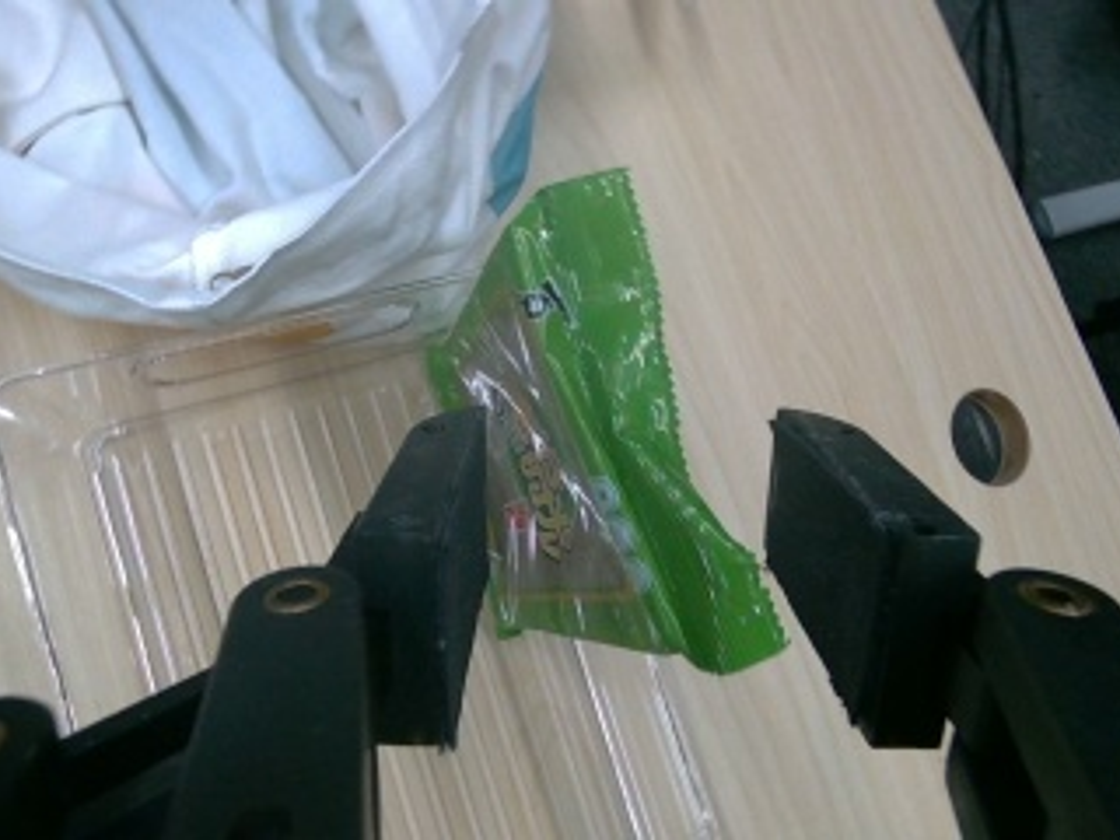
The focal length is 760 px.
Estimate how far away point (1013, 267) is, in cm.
40.6
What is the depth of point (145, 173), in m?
0.269
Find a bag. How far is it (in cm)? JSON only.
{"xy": [204, 162], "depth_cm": 27.8}
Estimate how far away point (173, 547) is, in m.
0.270
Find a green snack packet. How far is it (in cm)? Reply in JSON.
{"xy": [624, 572], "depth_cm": 17.5}
